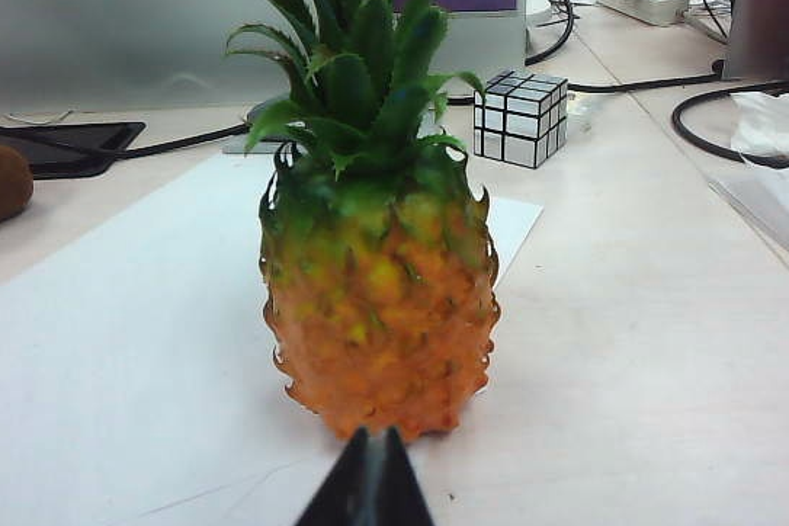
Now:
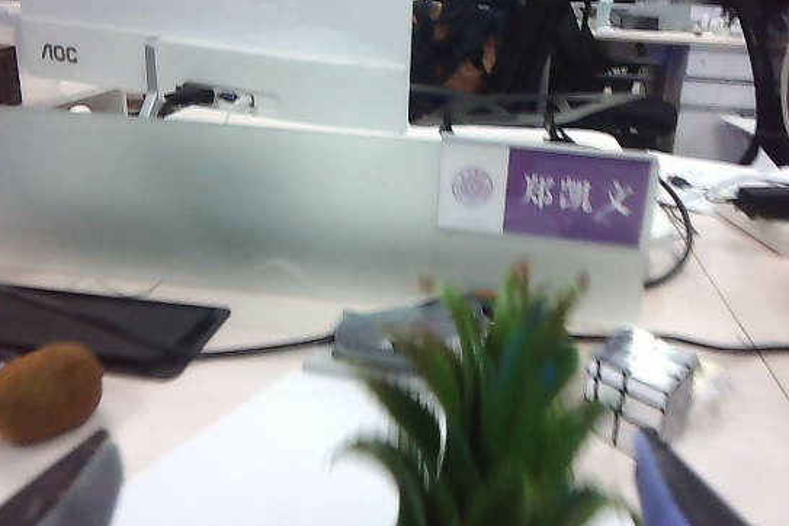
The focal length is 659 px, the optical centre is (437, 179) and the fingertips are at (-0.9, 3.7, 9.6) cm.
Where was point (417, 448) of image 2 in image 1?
[296, 32]
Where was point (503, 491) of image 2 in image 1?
[363, 20]
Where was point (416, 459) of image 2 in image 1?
[294, 41]
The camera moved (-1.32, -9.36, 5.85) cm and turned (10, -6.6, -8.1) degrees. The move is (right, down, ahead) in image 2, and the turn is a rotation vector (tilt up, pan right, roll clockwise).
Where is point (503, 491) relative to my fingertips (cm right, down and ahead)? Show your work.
In image 1: (363, 20)
Lens distortion: small
Without the rotation = (363, 20) rotated by (-10, 6.6, 8.1) degrees = (455, 135)
Disparity in y = 135 - 491 = -356 px
Pixels from centre = 135 - 179 = -44 px
Depth = (focal length * move down - pixels from centre * move ahead) / disparity = (659 * (-9.36) - (-44) * 5.85) / (-356) = (-6168.24 - (-257.4)) / (-356) = -5910.84 / (-356) = 16.6 cm
Right of the camera = (x - centre x) * depth / focal length = (503 - 437) * 16.6 / 659 = 1.7 cm
Down from the camera = (y - centre y) * depth / focal length = (491 - 179) * 16.6 / 659 = 7.9 cm
Offset = (right, down, depth) - fingertips = (1.7, 7.9, 16.6) - (-0.9, 3.7, 9.6) = (2.6, 4.2, 7.0) cm
If I closed now, would that point be between the fingertips? no
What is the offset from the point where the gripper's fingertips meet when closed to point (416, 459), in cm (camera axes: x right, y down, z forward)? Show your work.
In image 1: (294, 41)
Lens distortion: small
Without the rotation = (294, 41) rotated by (-10, 6.6, 8.1) degrees = (386, 146)
Disparity in y = 146 - 459 = -313 px
Pixels from centre = 146 - 179 = -33 px
Depth = (focal length * move down - pixels from centre * move ahead) / disparity = (659 * (-9.36) - (-33) * 5.85) / (-313) = (-6168.24 - (-193.05)) / (-313) = -5975.19 / (-313) = 19.1 cm
Right of the camera = (x - centre x) * depth / focal length = (416 - 437) * 19.1 / 659 = -0.6 cm
Down from the camera = (y - centre y) * depth / focal length = (459 - 179) * 19.1 / 659 = 8.1 cm
Offset = (right, down, depth) - fingertips = (-0.6, 8.1, 19.1) - (-0.9, 3.7, 9.6) = (0.3, 4.4, 9.5) cm
If I closed now, would that point be between the fingertips? no
